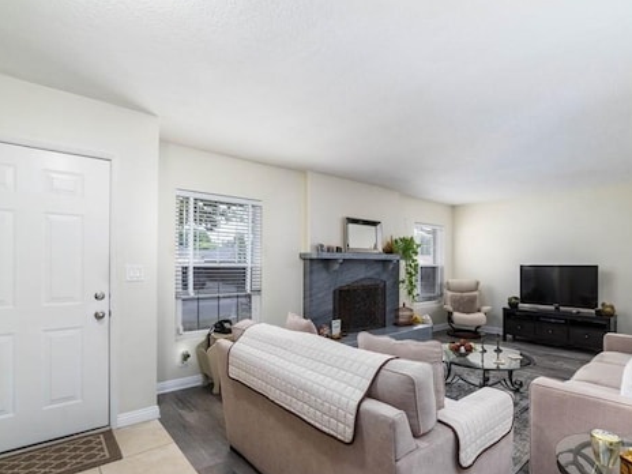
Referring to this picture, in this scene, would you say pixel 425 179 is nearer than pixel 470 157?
No

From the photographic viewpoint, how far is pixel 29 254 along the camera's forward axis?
2.59m

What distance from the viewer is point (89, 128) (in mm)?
2819

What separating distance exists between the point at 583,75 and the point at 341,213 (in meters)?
3.19

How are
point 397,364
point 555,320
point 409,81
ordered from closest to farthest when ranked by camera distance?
point 397,364 < point 409,81 < point 555,320

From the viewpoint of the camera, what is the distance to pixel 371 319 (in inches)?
202

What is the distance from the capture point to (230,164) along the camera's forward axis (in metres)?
4.10

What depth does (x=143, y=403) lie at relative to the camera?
288 cm

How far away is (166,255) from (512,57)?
3.35 metres

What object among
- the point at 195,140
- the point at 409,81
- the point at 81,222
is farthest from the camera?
the point at 195,140

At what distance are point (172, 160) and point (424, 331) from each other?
4160mm

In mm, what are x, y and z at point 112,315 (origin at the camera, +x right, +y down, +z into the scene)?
(-1569, 622, 2829)

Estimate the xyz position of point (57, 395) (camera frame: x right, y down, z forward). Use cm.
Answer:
(-184, 115, 262)

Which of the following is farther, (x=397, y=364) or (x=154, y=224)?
(x=154, y=224)

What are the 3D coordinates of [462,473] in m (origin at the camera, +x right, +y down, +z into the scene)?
(0.63, 1.02, 1.38)

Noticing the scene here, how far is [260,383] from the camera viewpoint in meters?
1.90

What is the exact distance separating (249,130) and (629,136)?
3.58m

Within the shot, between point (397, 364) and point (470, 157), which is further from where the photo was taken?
point (470, 157)

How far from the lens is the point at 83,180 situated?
2.81 metres

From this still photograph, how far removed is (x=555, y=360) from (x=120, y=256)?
516 cm

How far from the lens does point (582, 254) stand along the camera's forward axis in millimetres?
5109

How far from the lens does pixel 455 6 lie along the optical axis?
5.34ft

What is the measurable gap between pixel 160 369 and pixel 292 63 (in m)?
3.06
